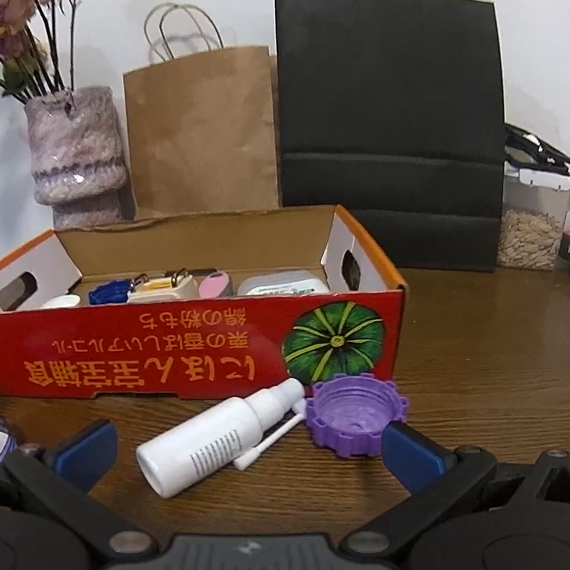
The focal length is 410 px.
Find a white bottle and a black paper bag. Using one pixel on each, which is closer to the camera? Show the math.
White bottle: pixel (182, 457), depth ≈ 17.6 cm
Black paper bag: pixel (390, 90), depth ≈ 36.1 cm
Depths: 17.6 < 36.1
Closer to the camera: white bottle
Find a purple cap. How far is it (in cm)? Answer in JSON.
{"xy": [348, 417], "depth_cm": 20.4}
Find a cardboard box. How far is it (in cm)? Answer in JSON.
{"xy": [221, 348], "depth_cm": 23.1}
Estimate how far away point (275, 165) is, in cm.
45.9
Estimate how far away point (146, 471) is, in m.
0.184
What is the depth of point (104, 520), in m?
0.061
